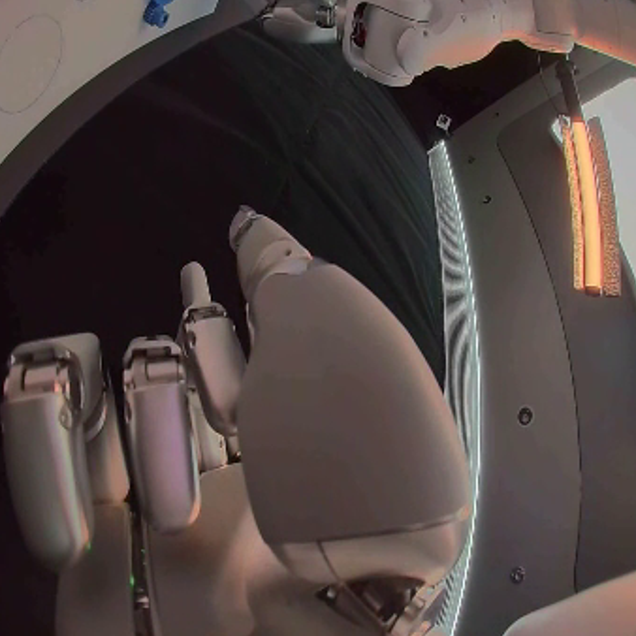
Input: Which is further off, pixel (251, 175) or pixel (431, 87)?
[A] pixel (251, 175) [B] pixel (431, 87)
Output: [B] pixel (431, 87)
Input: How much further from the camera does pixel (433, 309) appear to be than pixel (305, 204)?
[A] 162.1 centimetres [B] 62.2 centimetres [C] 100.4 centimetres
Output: [B] 62.2 centimetres
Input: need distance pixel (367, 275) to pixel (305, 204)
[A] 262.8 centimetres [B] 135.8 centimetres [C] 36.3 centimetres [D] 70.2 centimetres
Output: [C] 36.3 centimetres
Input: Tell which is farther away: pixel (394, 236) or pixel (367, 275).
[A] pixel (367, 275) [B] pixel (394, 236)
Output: [B] pixel (394, 236)
